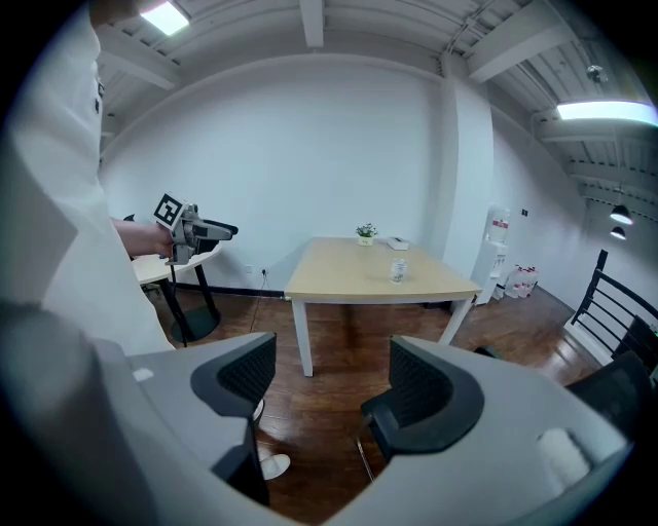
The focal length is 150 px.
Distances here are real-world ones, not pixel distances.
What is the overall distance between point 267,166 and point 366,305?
176.2 cm

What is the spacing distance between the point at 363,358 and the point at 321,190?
1.492 m

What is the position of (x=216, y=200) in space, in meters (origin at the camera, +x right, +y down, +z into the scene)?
(-1.240, -0.659, 1.415)

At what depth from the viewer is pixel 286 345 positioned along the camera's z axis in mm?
1190

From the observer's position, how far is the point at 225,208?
1.446m

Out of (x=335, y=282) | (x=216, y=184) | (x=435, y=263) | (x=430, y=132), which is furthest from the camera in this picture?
(x=216, y=184)

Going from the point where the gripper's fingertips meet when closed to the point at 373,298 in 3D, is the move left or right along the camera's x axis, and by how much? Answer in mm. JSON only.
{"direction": "right", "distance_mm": 193}

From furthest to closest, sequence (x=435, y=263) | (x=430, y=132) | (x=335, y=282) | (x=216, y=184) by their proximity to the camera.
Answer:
(x=216, y=184)
(x=430, y=132)
(x=435, y=263)
(x=335, y=282)

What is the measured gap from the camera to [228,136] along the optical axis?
3.826 ft

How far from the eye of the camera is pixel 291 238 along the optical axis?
1567 millimetres

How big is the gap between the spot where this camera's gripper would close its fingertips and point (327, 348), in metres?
1.250

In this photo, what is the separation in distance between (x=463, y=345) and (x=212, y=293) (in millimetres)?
2935

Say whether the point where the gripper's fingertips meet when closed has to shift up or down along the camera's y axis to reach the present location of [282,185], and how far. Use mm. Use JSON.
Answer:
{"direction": "up", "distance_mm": 782}

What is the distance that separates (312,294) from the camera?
2.097 feet

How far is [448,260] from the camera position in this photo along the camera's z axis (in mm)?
1360

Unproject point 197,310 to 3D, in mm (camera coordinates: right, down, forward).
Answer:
(-1525, 573, 1433)

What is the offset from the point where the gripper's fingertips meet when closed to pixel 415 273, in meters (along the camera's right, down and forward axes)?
(0.483, 0.017, 0.694)

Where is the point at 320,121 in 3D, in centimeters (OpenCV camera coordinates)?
(-9.2, -128.6, 114.9)

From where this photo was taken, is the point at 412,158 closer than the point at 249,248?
Yes

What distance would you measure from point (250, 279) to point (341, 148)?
1737 mm

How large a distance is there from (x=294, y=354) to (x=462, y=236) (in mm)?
1881

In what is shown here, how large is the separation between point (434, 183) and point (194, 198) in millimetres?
2634

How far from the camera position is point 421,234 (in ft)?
4.988

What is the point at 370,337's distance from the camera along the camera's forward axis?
126.3 cm

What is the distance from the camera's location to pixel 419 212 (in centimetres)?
143.5

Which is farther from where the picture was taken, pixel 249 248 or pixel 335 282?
pixel 249 248

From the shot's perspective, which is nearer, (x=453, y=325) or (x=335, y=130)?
(x=453, y=325)
